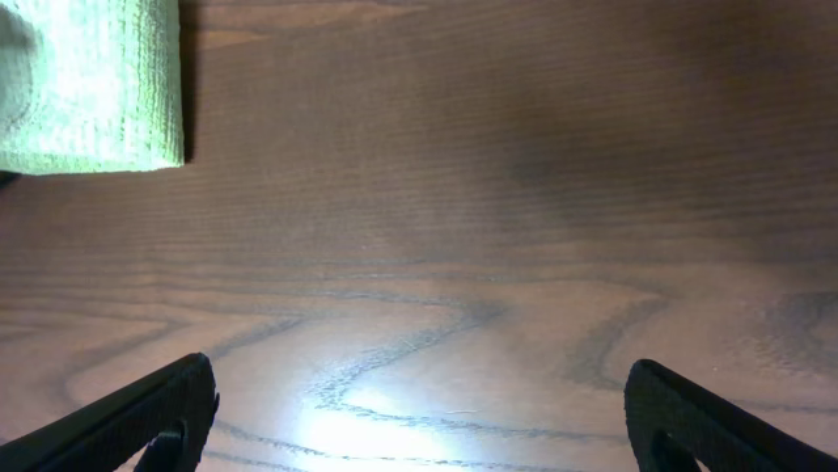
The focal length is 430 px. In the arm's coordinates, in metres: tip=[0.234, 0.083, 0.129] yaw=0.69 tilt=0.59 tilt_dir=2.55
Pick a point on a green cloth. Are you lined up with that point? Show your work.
Green cloth: pixel (92, 118)
Where the gripper would land: (464, 331)
Error right in the picture ≈ -0.216 m
Error up in the picture ≈ 0.123 m
Picture right, in the arm's axes = (cos(yaw), sin(yaw)) = (cos(0.69), sin(0.69)) = (0.771, 0.637)
Picture up, in the arm's axes = (-sin(yaw), cos(yaw)) = (-0.637, 0.771)
Move = error right * picture right + error up * picture up = -0.216 * (0.771, 0.637) + 0.123 * (-0.637, 0.771) = (-0.245, -0.043) m
Target = tip + move = (0.234, 0.083) + (-0.245, -0.043) = (-0.011, 0.040) m
Length of the move = sqrt((-0.245)^2 + (-0.043)^2) = 0.249 m
Lined up (within 0.02 m)? 0.249 >= 0.02, so no
